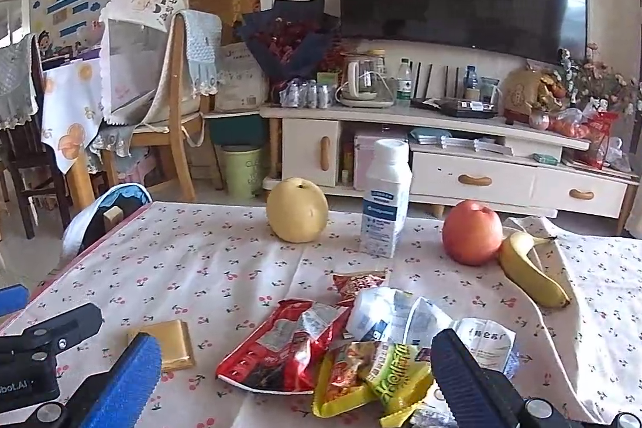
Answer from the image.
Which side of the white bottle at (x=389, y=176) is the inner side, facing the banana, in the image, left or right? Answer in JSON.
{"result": "right"}
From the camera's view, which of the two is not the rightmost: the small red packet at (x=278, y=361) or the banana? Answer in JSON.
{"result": "the small red packet"}
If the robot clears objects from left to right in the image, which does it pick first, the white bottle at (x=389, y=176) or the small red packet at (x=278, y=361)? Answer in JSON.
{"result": "the small red packet"}
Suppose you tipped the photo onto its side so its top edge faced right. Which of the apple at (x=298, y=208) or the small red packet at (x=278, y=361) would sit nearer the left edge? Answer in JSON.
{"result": "the small red packet"}
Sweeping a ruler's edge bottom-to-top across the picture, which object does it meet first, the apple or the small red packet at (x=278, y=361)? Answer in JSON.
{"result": "the small red packet"}
